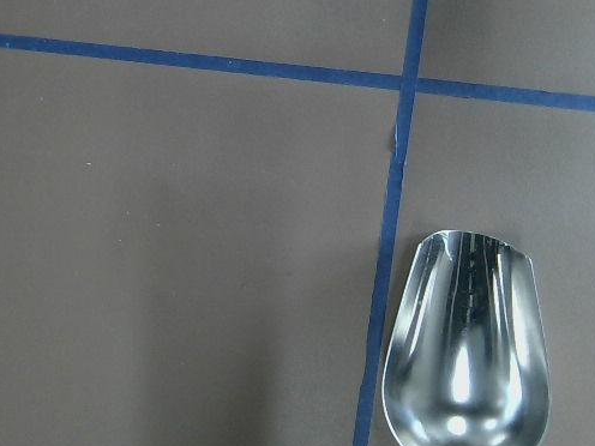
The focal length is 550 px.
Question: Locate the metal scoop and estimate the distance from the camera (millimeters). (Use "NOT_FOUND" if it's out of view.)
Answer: <464, 373>, 356 mm

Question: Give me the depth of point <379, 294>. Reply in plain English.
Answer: I'd say 377 mm.

